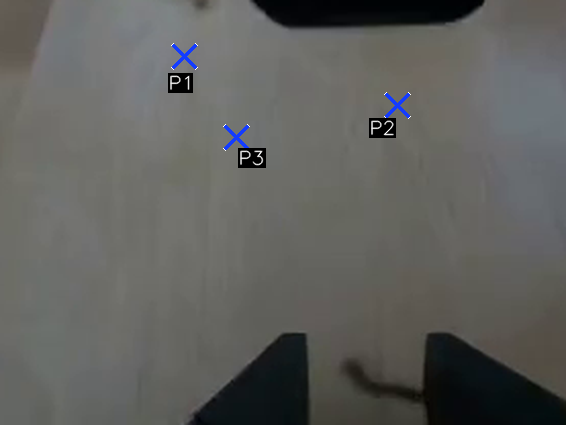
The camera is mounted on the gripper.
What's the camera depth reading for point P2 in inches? 7.1
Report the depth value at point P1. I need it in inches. 6.9
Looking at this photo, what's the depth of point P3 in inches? 6.2
